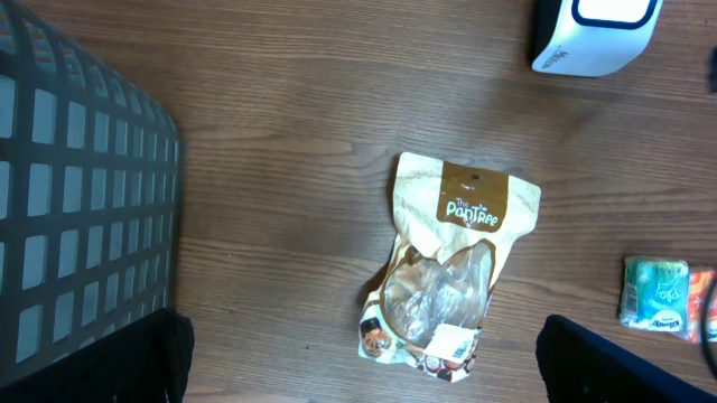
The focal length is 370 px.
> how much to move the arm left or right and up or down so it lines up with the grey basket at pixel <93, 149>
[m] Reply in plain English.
The lateral and vertical move bringing the gripper in line with the grey basket is 0.161 metres to the left and 0.005 metres up.
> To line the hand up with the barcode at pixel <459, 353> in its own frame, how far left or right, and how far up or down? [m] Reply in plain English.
Aligning the claw with the barcode at pixel <459, 353> in the gripper frame takes 0.103 metres to the right and 0.231 metres down.
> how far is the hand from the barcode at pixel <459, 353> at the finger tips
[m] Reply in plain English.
The separation between the fingertips and the barcode at pixel <459, 353> measures 0.320 metres.
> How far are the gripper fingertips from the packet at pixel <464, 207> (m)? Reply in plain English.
From the end effector fingertips to the packet at pixel <464, 207> it is 0.274 metres.
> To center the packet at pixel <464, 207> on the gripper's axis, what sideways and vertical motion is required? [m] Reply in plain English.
The in-plane displacement from the gripper axis to the packet at pixel <464, 207> amounts to 0.100 metres to the right and 0.086 metres down.
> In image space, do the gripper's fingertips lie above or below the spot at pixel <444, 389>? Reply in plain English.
In the image, the gripper's fingertips are above the spot at pixel <444, 389>.
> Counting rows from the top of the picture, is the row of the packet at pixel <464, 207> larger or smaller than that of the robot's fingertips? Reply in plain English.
The row number is smaller for the packet at pixel <464, 207>.
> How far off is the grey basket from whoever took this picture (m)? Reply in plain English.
In camera coordinates, the grey basket has a depth of 0.219 metres.
